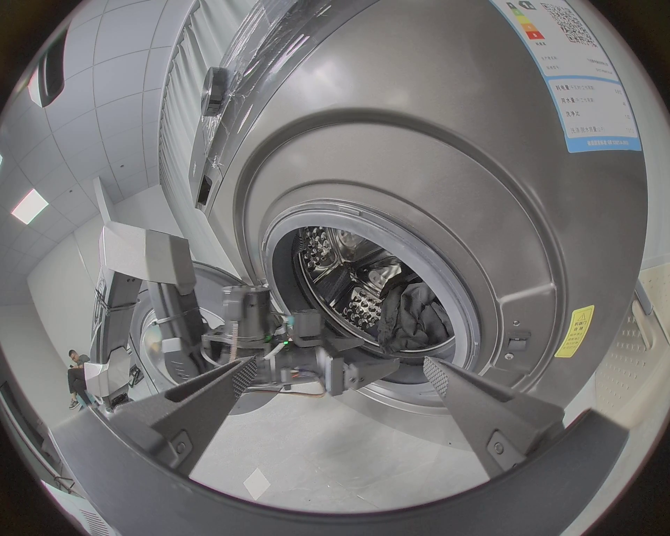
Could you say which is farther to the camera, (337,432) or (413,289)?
(337,432)

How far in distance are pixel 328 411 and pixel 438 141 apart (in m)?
0.772

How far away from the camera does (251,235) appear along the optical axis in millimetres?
273

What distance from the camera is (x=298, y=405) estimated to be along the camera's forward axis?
2.069 ft

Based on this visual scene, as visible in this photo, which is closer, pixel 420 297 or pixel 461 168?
pixel 461 168

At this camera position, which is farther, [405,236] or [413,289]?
[413,289]

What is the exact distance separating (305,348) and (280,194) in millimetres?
179

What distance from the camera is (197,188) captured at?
0.903 ft

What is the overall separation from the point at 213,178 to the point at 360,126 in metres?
0.252

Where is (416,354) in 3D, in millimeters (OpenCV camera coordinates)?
(145, 155, 290)

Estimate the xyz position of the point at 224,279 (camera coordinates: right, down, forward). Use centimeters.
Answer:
(-21.6, 2.3, 31.9)

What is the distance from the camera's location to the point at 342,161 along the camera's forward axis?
0.121 m

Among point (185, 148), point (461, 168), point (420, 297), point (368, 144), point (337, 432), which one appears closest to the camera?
point (461, 168)

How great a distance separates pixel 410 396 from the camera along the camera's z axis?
0.816ft

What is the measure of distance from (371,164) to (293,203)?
9.5 cm

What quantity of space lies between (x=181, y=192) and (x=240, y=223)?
2.573 metres

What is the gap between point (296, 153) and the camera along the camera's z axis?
13.8 cm

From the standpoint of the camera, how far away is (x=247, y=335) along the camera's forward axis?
0.606 feet

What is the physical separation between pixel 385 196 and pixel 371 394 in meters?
0.373

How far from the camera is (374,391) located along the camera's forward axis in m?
0.313

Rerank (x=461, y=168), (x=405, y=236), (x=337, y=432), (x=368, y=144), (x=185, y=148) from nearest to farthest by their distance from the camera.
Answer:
(x=461, y=168)
(x=368, y=144)
(x=405, y=236)
(x=337, y=432)
(x=185, y=148)

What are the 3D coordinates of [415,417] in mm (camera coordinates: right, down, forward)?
(158, 296, 277)

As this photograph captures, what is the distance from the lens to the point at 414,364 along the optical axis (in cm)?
27.9
